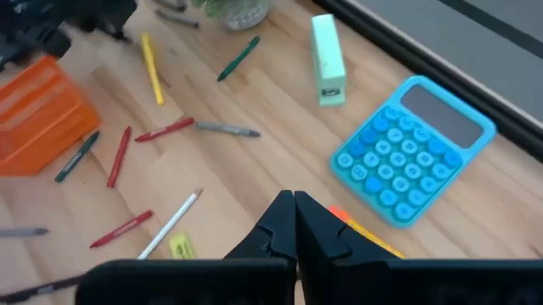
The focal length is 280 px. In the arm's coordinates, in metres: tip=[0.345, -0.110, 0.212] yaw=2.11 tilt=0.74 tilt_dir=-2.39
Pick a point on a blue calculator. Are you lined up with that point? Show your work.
Blue calculator: at (411, 147)
Where the gripper would land if it went straight down: (313, 237)
Offset right in the image ≈ 0.112 m
Offset up in the image ≈ 0.092 m
Image right, in the arm's axes = (cos(yaw), sin(yaw)) = (cos(2.11), sin(2.11)) = (-0.513, 0.858)
Image up, in the arm's axes = (-sin(yaw), cos(yaw)) = (-0.858, -0.513)
Move = offset right × image right + offset up × image up = 0.112 × (-0.513, 0.858) + 0.092 × (-0.858, -0.513) = (-0.136, 0.049) m
New position = tip + move = (0.345, -0.110) + (-0.136, 0.049) = (0.209, -0.061) m
Length of the move = √((-0.136)² + 0.049²) = 0.145 m
Lined up (within 0.02 m)? 0.145 ≥ 0.02, so no
